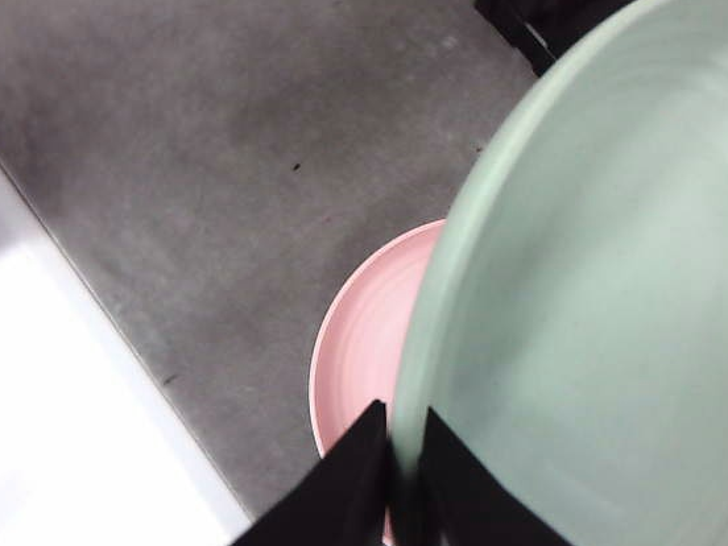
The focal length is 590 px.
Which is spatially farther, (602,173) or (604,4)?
(604,4)

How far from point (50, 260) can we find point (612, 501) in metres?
0.366

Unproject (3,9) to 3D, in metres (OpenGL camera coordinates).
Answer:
(-0.255, 0.186, -0.436)

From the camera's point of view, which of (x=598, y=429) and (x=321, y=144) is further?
(x=321, y=144)

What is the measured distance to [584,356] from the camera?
0.437 feet

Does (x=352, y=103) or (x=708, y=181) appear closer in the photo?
(x=708, y=181)

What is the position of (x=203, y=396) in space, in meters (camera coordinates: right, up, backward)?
(-0.098, -0.076, -0.372)

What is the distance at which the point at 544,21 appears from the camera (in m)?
0.371

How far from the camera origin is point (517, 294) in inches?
4.67

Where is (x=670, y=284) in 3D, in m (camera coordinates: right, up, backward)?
(0.076, -0.003, -0.144)

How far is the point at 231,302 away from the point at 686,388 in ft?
0.930

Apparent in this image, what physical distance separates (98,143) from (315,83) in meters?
0.150

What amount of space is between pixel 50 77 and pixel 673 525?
447 millimetres

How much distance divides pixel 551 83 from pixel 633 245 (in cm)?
5.5

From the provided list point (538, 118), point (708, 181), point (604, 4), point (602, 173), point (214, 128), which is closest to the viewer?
point (538, 118)

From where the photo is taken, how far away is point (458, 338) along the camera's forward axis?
0.110 meters

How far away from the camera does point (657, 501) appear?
15.8 cm

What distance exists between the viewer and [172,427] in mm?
369

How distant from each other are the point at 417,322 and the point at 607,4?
354mm

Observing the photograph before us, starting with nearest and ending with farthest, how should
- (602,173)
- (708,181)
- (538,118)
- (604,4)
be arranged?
(538,118) < (602,173) < (708,181) < (604,4)

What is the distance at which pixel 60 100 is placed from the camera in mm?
418

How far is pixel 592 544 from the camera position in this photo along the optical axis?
0.487ft

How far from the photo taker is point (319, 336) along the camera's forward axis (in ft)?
1.121
